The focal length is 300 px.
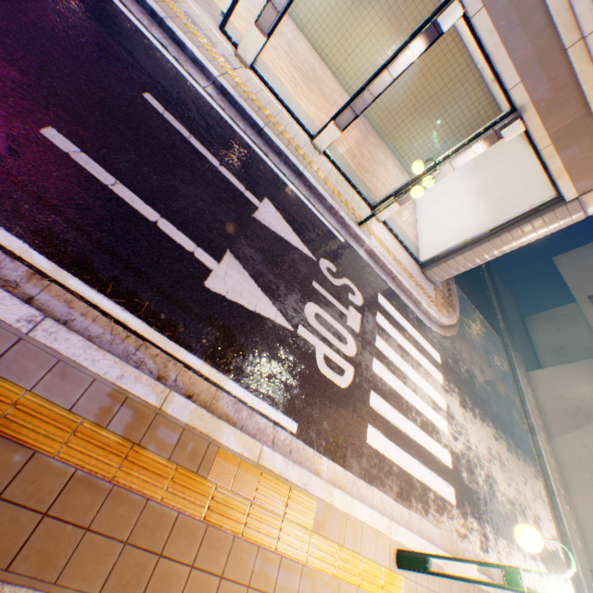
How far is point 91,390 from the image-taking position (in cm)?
281

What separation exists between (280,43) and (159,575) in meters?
13.9

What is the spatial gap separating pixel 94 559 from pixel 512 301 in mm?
27388

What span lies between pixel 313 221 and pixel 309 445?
5.03 meters

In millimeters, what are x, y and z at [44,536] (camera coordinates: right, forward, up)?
(-1912, 2254, -1821)

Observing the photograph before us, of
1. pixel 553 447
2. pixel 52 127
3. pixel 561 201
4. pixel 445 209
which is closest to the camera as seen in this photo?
pixel 52 127

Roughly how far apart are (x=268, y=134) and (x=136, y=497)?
288 inches

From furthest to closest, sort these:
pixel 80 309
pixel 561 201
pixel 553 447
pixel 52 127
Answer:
pixel 553 447
pixel 561 201
pixel 52 127
pixel 80 309

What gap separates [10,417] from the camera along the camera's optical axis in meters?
2.37

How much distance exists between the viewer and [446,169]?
829 centimetres

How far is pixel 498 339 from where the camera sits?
15.6 m

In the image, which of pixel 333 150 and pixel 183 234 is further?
pixel 333 150

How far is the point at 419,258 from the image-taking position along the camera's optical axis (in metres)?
11.3

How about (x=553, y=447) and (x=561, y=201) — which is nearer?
(x=561, y=201)

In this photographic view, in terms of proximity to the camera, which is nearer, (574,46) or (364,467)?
(364,467)

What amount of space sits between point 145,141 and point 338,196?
5.22 metres

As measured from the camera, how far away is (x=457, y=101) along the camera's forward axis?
514 inches

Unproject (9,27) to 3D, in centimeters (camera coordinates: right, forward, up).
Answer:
(-384, 397, 361)

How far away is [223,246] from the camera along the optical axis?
4.99m

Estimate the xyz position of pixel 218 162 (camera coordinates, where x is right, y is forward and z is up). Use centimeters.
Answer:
(-153, 580, 262)

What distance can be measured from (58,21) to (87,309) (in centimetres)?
476

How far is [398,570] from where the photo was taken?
14.6 feet

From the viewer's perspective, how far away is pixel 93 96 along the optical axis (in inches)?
174
